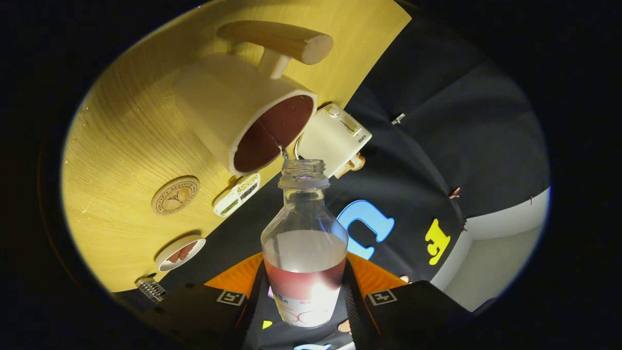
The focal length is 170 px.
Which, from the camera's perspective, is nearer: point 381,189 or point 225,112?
point 225,112

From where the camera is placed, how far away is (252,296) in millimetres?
66

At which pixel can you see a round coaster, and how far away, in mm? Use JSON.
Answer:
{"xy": [175, 195], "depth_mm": 170}

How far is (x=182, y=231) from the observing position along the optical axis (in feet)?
0.736

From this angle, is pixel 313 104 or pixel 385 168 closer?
pixel 313 104

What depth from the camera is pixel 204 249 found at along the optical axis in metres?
0.512

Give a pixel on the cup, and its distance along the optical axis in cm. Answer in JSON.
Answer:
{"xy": [243, 116], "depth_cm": 6.9}

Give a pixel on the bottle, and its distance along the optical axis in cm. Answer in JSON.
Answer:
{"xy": [304, 239], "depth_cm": 9.3}

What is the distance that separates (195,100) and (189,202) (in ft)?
0.661

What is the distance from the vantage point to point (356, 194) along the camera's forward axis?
76.3cm

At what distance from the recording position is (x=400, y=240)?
2.450 feet

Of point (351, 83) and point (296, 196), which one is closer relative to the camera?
point (296, 196)

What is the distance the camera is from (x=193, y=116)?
8.5 cm

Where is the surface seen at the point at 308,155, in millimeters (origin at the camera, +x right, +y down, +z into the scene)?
(-7, -66, 488)

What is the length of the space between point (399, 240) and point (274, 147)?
2.962 feet

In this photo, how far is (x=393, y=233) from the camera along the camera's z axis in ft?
2.458

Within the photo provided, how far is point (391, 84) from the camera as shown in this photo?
72.3 cm

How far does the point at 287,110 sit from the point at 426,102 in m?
0.955

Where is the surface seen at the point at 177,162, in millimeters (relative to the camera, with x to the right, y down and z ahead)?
(-158, -20, 154)

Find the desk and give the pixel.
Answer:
[124,147]

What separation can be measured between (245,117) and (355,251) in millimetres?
769
